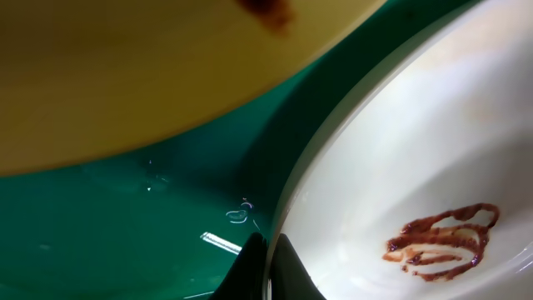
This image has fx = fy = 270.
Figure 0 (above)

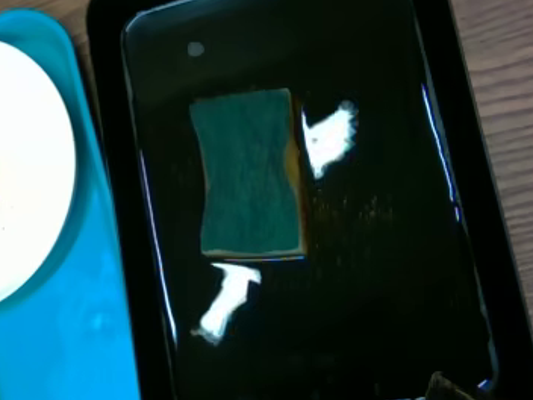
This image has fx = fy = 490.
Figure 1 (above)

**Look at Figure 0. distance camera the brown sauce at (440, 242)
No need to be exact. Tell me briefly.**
That's 13 centimetres.

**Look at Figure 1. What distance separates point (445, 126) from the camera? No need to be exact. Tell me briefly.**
Roughly 28 centimetres from the viewpoint.

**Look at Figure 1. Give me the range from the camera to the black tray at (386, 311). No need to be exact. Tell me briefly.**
Somewhere near 27 centimetres.

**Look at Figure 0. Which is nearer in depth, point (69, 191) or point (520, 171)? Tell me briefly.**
Point (69, 191) is nearer the lens.

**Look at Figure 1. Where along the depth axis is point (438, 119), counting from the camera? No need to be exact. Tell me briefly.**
Somewhere near 28 centimetres.

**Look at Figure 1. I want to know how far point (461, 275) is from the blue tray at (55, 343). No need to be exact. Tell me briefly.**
Approximately 24 centimetres.

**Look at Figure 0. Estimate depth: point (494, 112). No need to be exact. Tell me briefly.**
Roughly 10 centimetres.

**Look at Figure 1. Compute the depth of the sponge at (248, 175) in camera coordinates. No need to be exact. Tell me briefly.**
Estimated at 27 centimetres.

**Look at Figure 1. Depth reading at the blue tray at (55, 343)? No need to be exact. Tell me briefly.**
Approximately 29 centimetres.

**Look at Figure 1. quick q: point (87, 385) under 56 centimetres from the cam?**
Yes.

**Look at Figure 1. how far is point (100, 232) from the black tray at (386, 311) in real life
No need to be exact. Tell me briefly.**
I'd say 17 centimetres.

